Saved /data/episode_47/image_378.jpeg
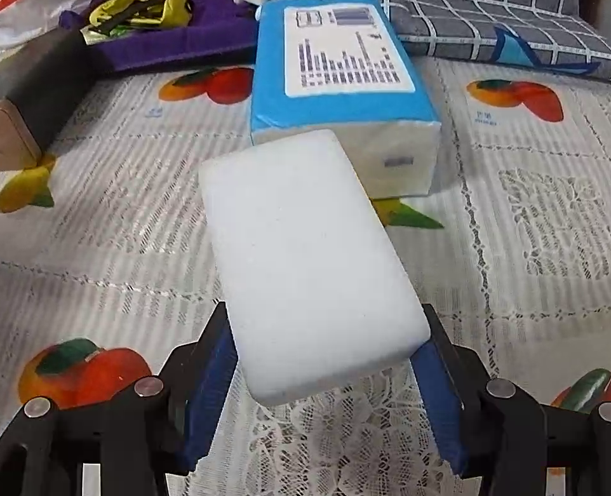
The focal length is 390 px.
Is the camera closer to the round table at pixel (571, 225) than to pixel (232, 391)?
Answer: Nope
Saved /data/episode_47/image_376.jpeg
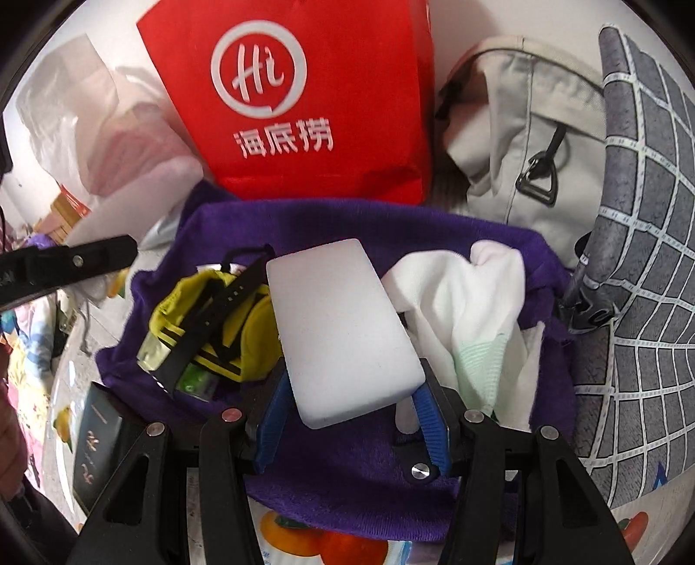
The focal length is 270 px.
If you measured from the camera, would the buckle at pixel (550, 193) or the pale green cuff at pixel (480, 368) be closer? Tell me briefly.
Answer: Pretty sure it's the pale green cuff.
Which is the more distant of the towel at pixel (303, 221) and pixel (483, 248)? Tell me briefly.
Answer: Farther: the towel at pixel (303, 221)
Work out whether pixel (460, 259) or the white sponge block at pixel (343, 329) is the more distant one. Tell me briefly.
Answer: Pixel (460, 259) is further away.
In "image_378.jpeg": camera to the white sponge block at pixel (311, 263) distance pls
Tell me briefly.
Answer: Its depth is about 10.5 cm.
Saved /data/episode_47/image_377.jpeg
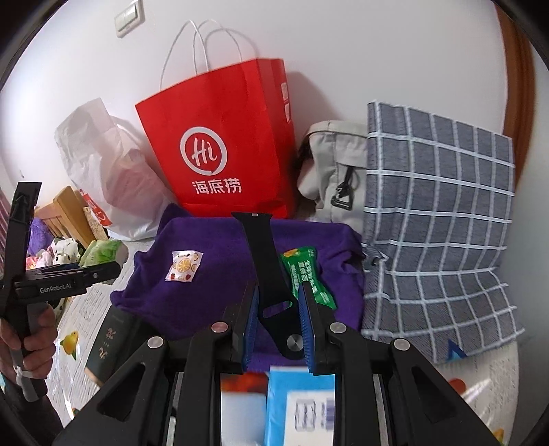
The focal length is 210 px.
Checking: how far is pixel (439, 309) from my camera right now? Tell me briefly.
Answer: It's 19.6 cm away.
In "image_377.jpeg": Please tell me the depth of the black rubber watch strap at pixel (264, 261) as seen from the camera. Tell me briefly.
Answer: Around 13.1 cm.
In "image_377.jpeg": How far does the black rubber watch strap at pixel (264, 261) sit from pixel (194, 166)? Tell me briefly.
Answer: They're about 25.6 cm apart.
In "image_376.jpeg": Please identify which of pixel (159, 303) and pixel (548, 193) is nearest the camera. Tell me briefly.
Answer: Pixel (548, 193).
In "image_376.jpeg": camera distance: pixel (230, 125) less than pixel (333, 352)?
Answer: Nope
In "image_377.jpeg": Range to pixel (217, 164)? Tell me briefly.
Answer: Maybe 30.2 cm.
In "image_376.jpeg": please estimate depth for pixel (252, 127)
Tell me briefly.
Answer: Roughly 18.0 cm from the viewpoint.
